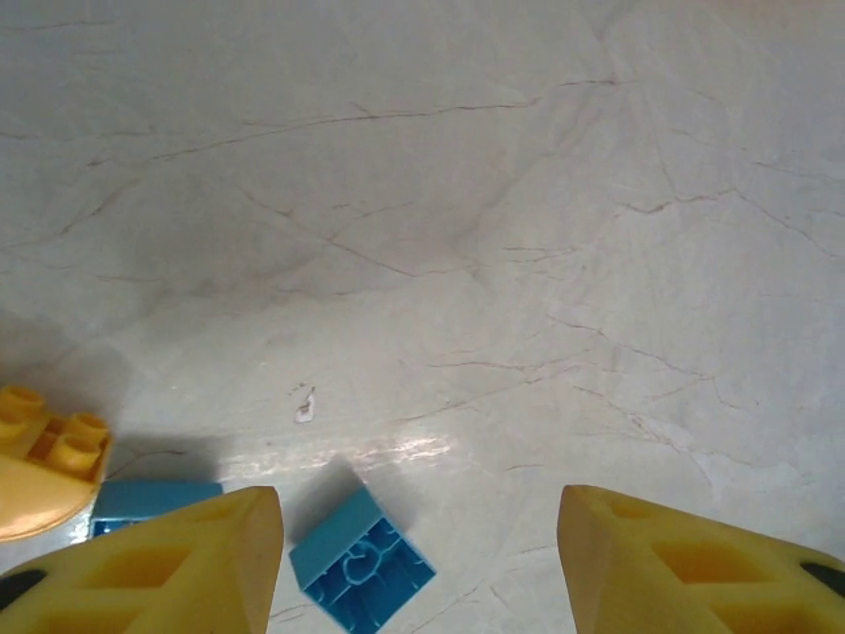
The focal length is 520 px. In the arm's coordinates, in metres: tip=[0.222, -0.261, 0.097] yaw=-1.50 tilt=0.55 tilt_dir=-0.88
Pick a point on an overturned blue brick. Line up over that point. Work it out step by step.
Overturned blue brick: pixel (359, 562)
Going straight down, the gripper lands at: (305, 399)
Gap right in the picture ≈ 0.012 m
Gap up in the picture ≈ -0.053 m
Picture right, in the arm's axes = (cos(yaw), sin(yaw)) = (cos(-1.50), sin(-1.50)) = (0.071, -0.997)
Picture up, in the arm's axes = (-sin(yaw), cos(yaw)) = (0.997, 0.071)
Move = gap right × picture right + gap up × picture up = 0.012 × (0.071, -0.997) + (-0.053) × (0.997, 0.071) = (-0.052, -0.016) m
Target = tip + move = (0.222, -0.261) + (-0.052, -0.016) = (0.170, -0.277) m
Distance to move = √((-0.052)² + (-0.016)²) = 0.054 m
Lined up to begin with (within 0.02 m)? 0.054 ≥ 0.02, so no
